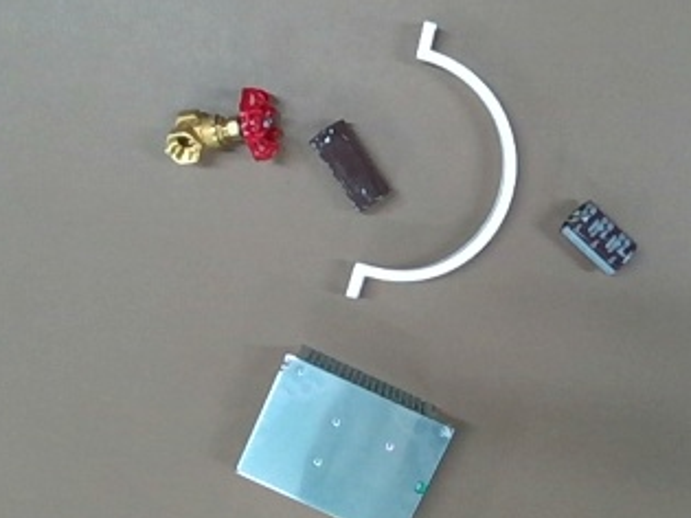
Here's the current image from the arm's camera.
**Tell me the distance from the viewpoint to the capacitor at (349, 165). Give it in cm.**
about 59.2 cm

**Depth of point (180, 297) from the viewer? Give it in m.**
about 0.641 m

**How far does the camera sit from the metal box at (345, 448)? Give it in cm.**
about 60.6 cm

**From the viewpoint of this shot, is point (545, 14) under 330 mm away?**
no

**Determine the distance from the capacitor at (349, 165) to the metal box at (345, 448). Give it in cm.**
about 20.0 cm

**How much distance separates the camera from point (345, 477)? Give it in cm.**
about 60.9 cm

